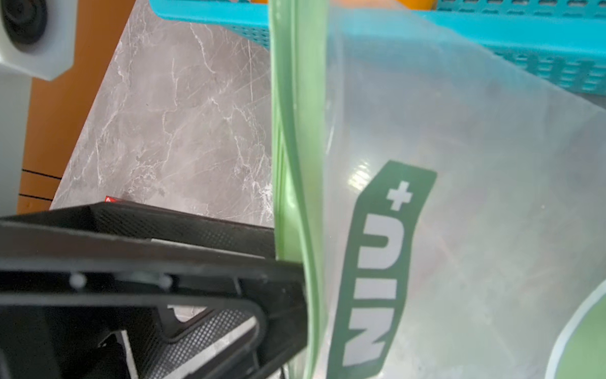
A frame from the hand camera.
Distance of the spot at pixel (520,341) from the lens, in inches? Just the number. 7.7
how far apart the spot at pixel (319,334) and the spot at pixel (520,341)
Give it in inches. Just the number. 6.8
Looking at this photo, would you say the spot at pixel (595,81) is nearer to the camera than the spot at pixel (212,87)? Yes.
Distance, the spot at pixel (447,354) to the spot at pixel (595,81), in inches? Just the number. 6.3
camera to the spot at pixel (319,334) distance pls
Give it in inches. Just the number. 3.3
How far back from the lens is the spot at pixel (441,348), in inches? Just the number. 8.4
